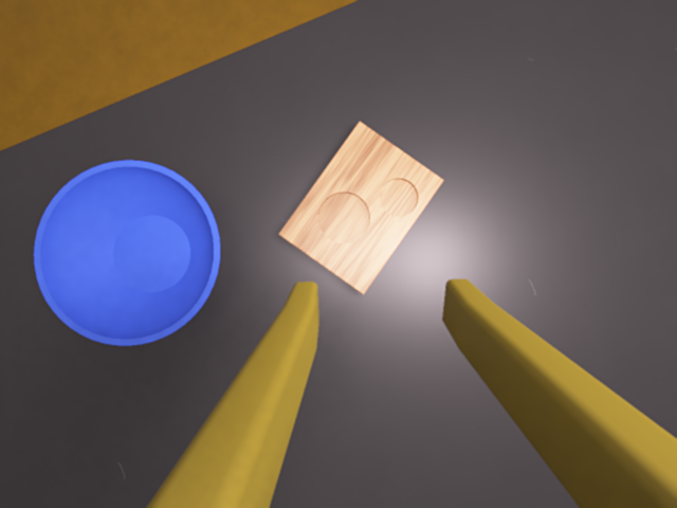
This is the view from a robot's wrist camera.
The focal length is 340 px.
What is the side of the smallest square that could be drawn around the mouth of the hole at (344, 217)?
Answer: 4.1 cm
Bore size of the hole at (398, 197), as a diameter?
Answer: 3.0 cm
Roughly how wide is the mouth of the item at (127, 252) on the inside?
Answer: 12.3 cm
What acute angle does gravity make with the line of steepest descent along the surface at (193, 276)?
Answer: 52°
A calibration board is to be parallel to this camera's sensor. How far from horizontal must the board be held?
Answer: 2°
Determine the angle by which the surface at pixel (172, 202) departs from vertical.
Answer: 50°
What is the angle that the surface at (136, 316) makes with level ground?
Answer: 43°
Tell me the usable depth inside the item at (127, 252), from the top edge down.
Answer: 3.2 cm
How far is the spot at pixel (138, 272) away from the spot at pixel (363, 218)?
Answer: 18.6 cm
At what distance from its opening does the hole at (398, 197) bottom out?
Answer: 0.3 cm
